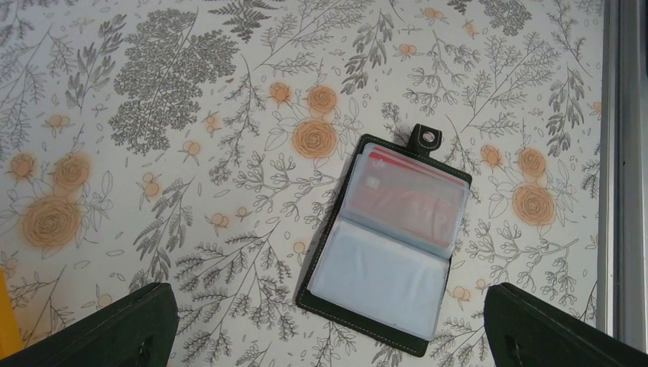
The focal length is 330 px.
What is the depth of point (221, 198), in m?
0.272
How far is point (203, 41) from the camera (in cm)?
31.6
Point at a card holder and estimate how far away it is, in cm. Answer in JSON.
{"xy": [372, 287], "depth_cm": 24.8}
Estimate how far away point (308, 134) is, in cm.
29.5
